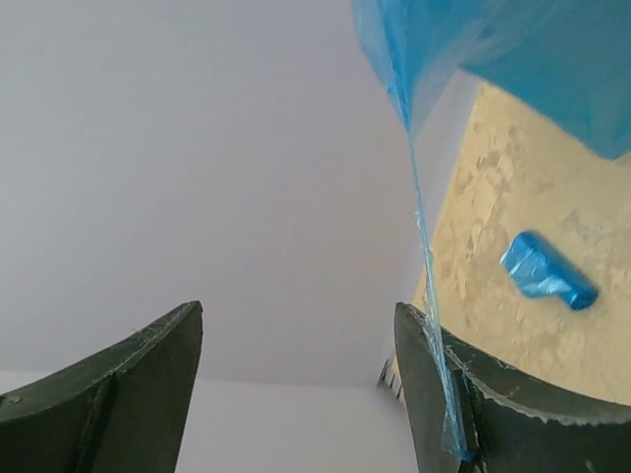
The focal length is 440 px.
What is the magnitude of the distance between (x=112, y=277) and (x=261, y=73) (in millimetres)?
375

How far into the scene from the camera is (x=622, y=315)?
42.3 cm

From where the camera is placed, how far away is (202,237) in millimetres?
676

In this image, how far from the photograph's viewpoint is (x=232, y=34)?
0.608 meters

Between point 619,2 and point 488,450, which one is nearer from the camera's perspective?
point 488,450

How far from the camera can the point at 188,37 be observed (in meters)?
0.595

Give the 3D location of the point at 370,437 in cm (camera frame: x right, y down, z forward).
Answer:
(8.8, 32.3, 69.6)

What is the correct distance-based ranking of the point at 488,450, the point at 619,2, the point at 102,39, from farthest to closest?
the point at 102,39 → the point at 619,2 → the point at 488,450

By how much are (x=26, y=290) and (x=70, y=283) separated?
0.193 ft

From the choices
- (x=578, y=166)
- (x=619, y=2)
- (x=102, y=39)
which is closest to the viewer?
(x=619, y=2)

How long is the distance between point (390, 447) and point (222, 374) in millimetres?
303

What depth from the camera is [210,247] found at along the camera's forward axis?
684 millimetres

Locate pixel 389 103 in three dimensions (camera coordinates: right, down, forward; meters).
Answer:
(0.118, -0.211, 0.694)

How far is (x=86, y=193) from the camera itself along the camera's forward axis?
616 mm

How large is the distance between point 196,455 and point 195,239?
0.305 metres

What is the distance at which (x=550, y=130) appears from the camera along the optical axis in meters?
0.538

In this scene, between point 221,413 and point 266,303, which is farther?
point 266,303

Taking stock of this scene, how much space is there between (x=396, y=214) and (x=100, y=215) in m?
0.465

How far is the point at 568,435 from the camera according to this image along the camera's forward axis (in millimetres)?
47

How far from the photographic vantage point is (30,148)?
582 millimetres

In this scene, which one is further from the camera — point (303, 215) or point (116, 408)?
point (303, 215)

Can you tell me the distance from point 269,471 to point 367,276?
13.62 inches

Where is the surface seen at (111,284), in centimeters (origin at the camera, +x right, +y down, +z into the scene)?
(-30.8, 7.2, 65.9)
